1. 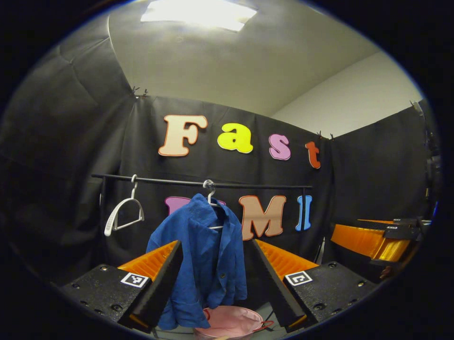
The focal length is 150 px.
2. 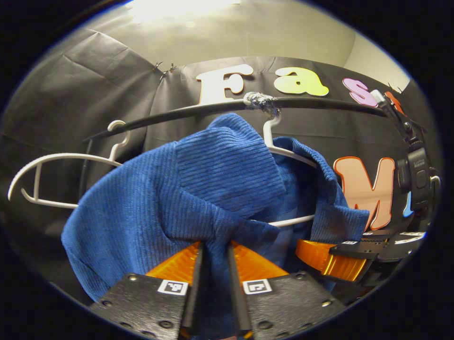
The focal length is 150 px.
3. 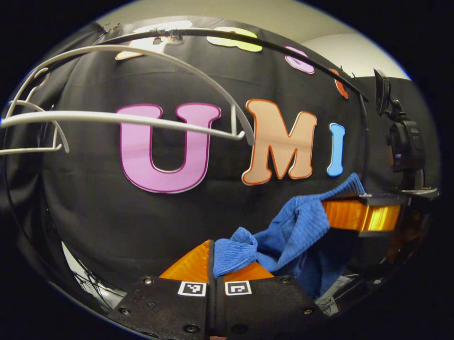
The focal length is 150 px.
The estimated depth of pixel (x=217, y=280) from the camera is 6.9 centimeters.
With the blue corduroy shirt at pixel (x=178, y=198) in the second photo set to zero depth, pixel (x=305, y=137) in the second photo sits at 29.7 centimeters.
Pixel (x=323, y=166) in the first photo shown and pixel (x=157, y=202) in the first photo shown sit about 124.1 centimeters from each other.
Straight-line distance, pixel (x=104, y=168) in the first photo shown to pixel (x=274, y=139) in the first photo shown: 104.4 centimeters.
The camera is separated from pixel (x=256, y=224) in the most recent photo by 42.7 centimeters.
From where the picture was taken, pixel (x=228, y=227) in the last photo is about 39.9 centimeters away.
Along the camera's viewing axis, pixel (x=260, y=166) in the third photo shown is 42.1 centimeters out.
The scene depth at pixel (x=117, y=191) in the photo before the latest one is 8.9 centimeters.
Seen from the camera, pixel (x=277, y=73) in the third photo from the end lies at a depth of 179.9 centimeters.
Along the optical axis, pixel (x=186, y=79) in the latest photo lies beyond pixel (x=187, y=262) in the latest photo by 25.8 centimeters.
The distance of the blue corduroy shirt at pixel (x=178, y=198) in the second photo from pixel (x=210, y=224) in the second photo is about 3.2 centimeters.
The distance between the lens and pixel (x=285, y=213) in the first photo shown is 82.6 centimeters.
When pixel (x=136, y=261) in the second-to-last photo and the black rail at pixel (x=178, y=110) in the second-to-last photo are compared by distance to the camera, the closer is pixel (x=136, y=261) in the second-to-last photo.
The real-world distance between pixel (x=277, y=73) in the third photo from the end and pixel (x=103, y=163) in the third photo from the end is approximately 249.9 centimeters.
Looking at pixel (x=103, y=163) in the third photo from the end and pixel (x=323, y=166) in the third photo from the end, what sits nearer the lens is pixel (x=103, y=163) in the third photo from the end.
